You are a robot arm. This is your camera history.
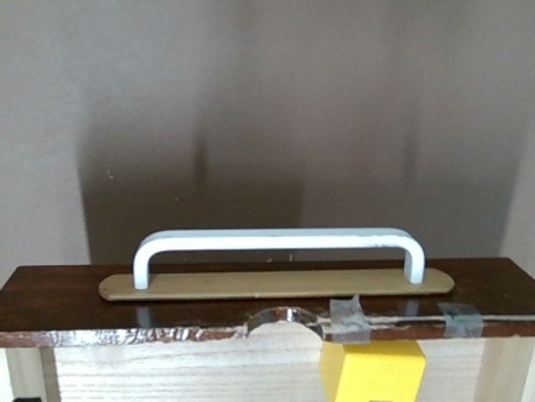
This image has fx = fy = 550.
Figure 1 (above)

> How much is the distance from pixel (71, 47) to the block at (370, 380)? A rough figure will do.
approx. 30 centimetres
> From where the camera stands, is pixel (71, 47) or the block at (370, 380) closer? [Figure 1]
the block at (370, 380)
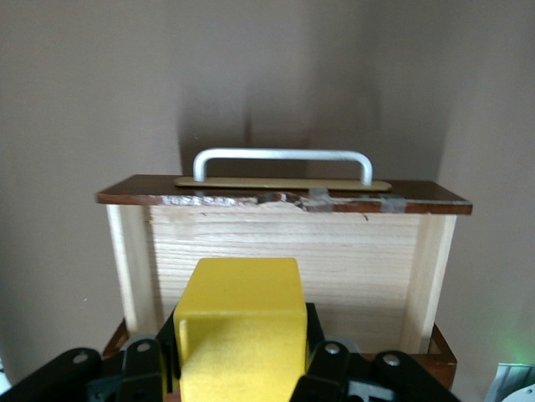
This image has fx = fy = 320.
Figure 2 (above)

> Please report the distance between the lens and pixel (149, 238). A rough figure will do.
approx. 36 centimetres
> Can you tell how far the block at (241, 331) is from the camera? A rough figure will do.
approx. 12 centimetres
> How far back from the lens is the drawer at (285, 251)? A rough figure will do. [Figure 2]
approx. 36 centimetres
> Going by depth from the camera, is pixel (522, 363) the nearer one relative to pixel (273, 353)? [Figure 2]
no
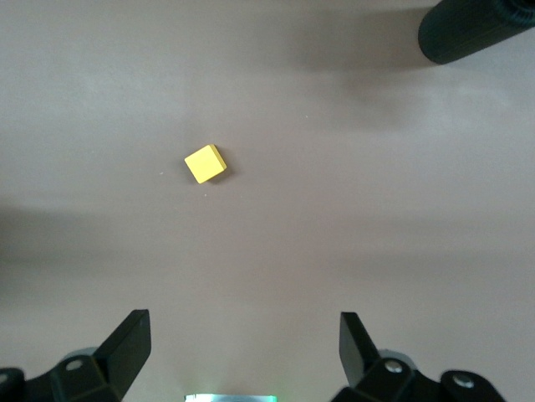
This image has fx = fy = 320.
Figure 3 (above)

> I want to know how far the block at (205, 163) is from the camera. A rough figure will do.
approx. 54 centimetres
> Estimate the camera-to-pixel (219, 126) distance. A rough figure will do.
approx. 58 centimetres
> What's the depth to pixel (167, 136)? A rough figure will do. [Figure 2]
approx. 44 centimetres
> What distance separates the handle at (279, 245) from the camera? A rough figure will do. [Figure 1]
approx. 31 centimetres
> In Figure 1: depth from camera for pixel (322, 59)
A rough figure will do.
approx. 41 centimetres
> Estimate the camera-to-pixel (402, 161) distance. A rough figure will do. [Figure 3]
approx. 59 centimetres
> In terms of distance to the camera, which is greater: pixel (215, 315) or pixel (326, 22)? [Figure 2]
pixel (326, 22)
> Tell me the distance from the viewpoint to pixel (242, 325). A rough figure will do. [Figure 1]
approx. 28 centimetres
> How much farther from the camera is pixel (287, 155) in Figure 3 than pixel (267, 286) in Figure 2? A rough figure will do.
45 centimetres
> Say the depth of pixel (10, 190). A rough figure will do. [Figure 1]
approx. 42 centimetres
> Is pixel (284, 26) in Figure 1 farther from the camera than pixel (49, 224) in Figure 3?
no
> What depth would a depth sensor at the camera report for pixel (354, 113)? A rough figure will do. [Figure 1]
approx. 43 centimetres
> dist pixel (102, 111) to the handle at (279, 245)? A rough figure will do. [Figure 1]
approx. 19 centimetres
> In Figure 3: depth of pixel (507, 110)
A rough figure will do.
approx. 57 centimetres
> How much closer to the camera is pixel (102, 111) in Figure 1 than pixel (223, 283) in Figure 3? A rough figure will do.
23 centimetres
